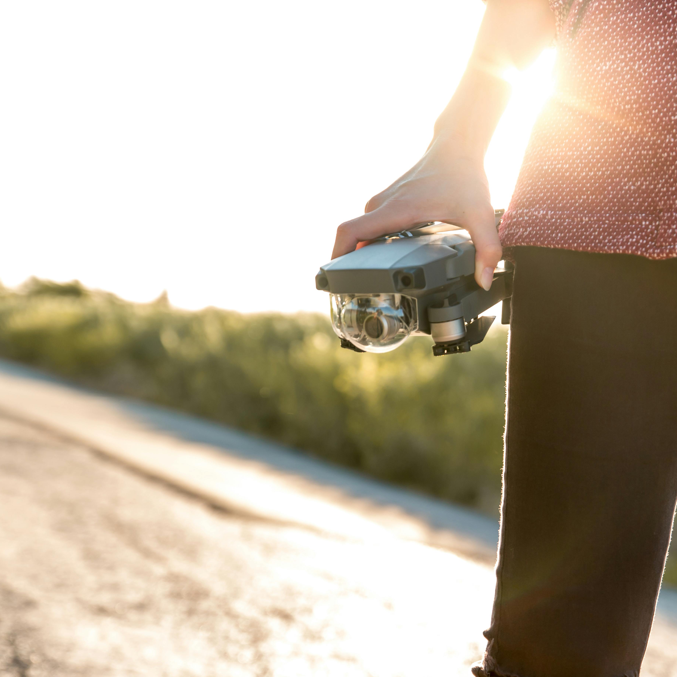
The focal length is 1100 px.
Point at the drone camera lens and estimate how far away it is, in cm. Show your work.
Pixel: (373, 320)
Edges: (332, 317), (417, 323)
Apparent span = √((417 − 332)² + (323 − 317)²) = 85 px
True span ≈ 6.0 cm
Depth = focal length × true span / apparent span = 1100 × 6.0 / 85 = 77.6 cm
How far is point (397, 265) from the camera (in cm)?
74.5
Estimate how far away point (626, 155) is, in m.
0.717
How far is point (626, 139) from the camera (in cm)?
71.9
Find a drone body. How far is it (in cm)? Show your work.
Pixel: (412, 290)
Edges: (318, 288), (509, 284)
Apparent span = √((509 − 318)² + (288 − 284)²) = 191 px
True span ≈ 13.4 cm
Depth = focal length × true span / apparent span = 1100 × 13.4 / 191 = 77.2 cm
